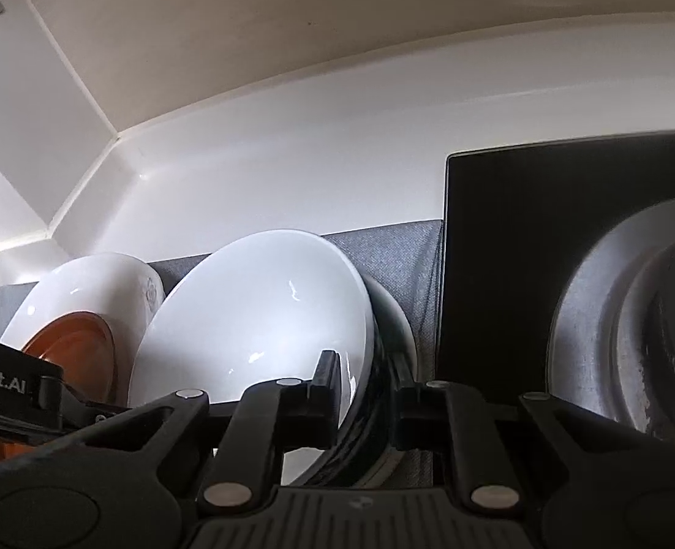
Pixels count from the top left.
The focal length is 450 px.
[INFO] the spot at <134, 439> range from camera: 76 mm
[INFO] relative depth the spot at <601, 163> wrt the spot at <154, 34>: -110 mm
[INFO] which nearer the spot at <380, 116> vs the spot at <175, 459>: the spot at <175, 459>
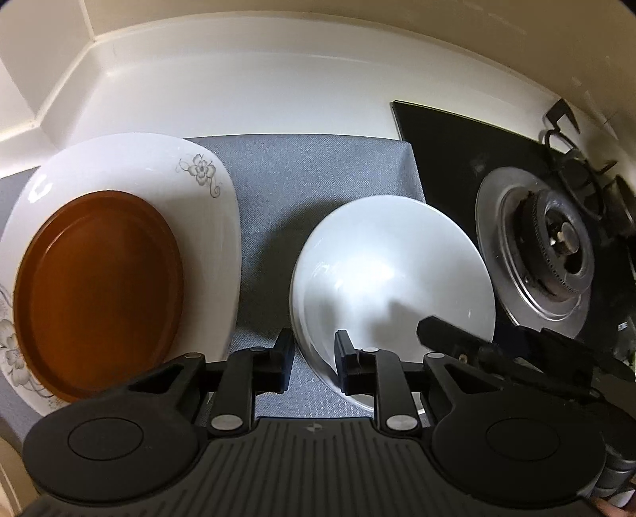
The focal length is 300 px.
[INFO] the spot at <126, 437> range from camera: 48 mm
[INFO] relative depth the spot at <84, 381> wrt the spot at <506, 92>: -177 mm
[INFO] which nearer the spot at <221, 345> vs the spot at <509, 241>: the spot at <221, 345>
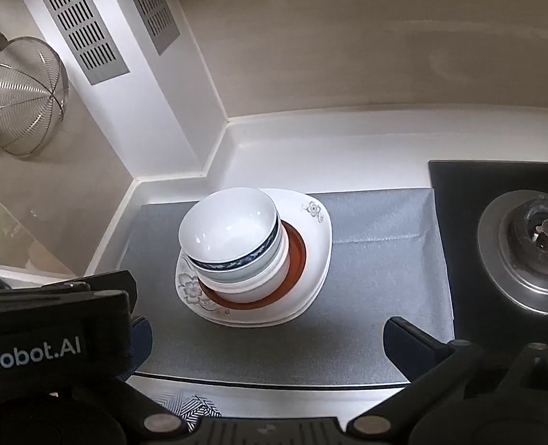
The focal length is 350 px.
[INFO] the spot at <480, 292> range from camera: 381 mm
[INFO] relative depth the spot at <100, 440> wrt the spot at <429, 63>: -446 mm
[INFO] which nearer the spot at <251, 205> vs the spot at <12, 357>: the spot at <12, 357>
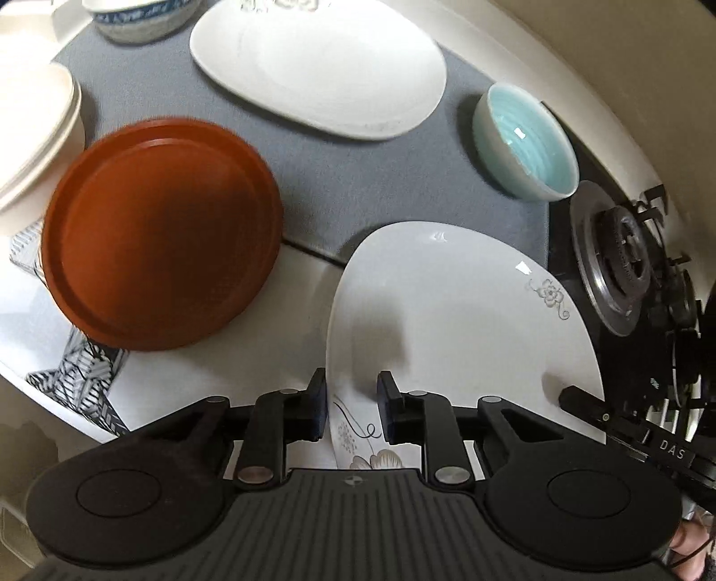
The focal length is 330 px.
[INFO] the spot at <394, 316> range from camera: 175 mm
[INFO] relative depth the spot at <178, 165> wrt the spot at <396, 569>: 123 mm
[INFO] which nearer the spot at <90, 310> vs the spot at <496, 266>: the spot at <90, 310>
